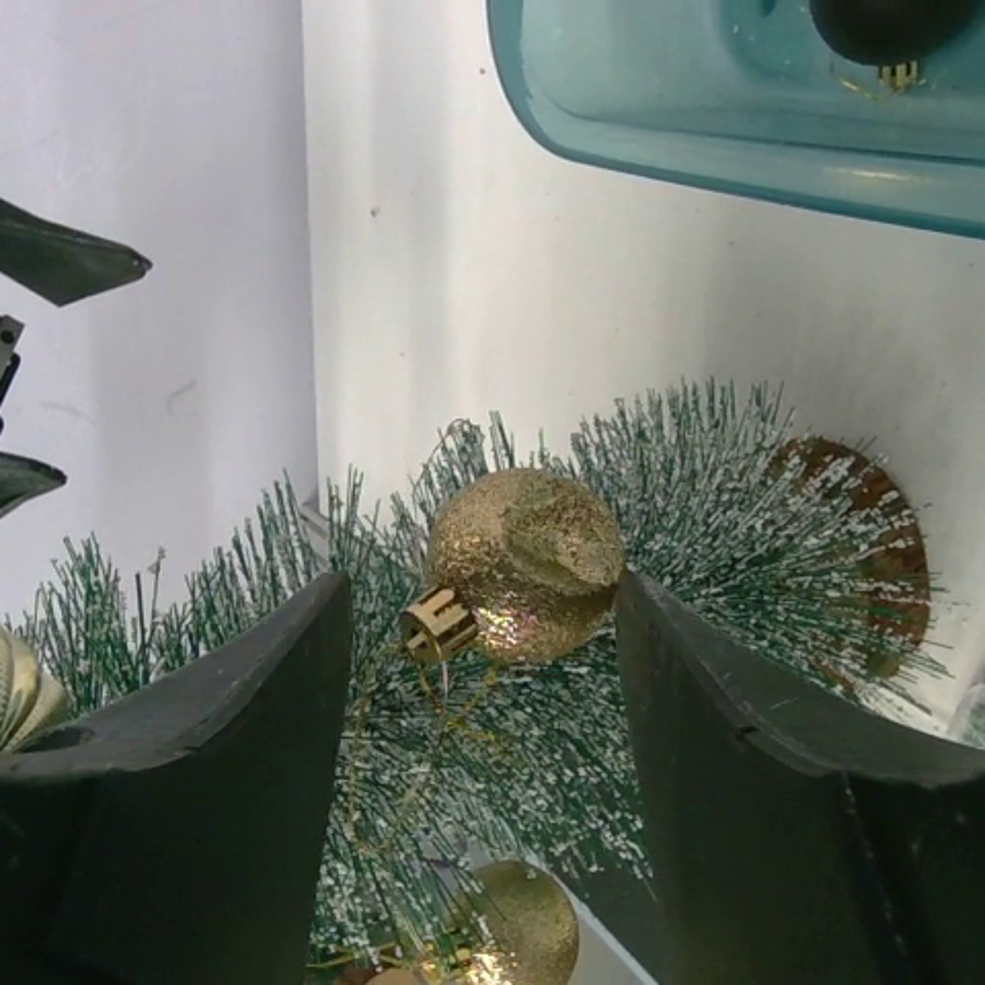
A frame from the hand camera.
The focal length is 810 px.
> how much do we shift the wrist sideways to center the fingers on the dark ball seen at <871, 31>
10.7 cm right.
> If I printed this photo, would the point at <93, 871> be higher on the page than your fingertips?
No.
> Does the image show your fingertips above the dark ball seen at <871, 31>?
No.
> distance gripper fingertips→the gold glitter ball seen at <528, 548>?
1.2 cm.
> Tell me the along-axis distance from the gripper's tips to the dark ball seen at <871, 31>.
15.7 cm.
